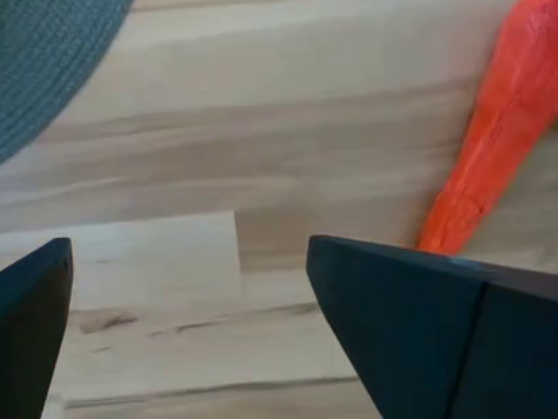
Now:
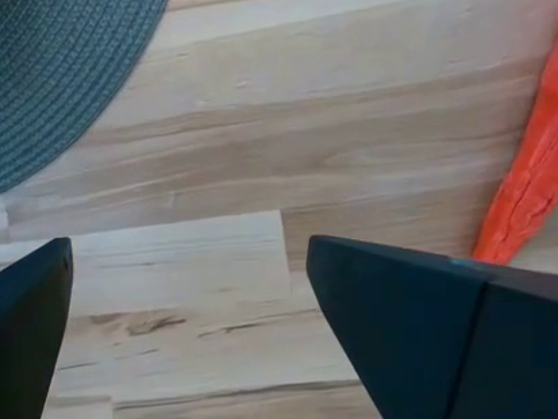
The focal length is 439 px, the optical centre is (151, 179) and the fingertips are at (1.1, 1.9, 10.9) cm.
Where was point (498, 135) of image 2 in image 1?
[438, 146]
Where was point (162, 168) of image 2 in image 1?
[121, 166]
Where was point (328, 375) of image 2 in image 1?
[276, 374]
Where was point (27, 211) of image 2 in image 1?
out of view
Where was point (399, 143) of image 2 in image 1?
[348, 151]
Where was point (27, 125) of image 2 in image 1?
out of view
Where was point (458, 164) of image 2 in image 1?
[401, 172]
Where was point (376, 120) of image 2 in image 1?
[328, 128]
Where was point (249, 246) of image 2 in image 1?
[203, 246]
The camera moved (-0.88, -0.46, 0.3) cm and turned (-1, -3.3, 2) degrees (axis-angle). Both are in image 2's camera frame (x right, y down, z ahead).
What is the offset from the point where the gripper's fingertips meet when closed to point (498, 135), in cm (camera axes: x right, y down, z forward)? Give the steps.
In image 1: (438, 146)
Lens distortion: small, but there's too little parallax to triangulate reliably
Depth ≈ 20.6 cm
Right of the camera ≈ 16.5 cm
Down from the camera ≈ -2.1 cm
From the fingertips = (right, down, depth) − fingertips = (16.5, -2.1, 20.6) − (1.1, 1.9, 10.9) = (15.4, -4.0, 9.7) cm
If I closed now, would that point be between the fingertips? no
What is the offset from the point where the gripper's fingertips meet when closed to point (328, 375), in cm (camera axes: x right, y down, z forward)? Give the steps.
In image 1: (276, 374)
Lens distortion: small
Corrected for the turn = (276, 374) rotated by (1, 3.3, -2) degrees = (309, 363)
Disparity in x = 309 − 328 = -19 px
Pixels from centre = 309 − 151 = 158 px
Depth = (focal length × move right − pixels from centre × move ahead) ÷ disparity = (439 × (-0.88) − 158 × 0.3) ÷ (-19) = (-386.32 − 47.4) ÷ (-19) = -433.72 ÷ (-19) = 22.8 cm
Right of the camera = (x − centre x) × depth ÷ focal length = (328 − 151) × 22.8 ÷ 439 = 9.2 cm
Down from the camera = (y − centre y) × depth ÷ focal length = (375 − 179) × 22.8 ÷ 439 = 10.2 cm
From the fingertips = (right, down, depth) − fingertips = (9.2, 10.2, 22.8) − (1.1, 1.9, 10.9) = (8.1, 8.3, 11.9) cm
If I closed now, would that point be between the fingertips? no
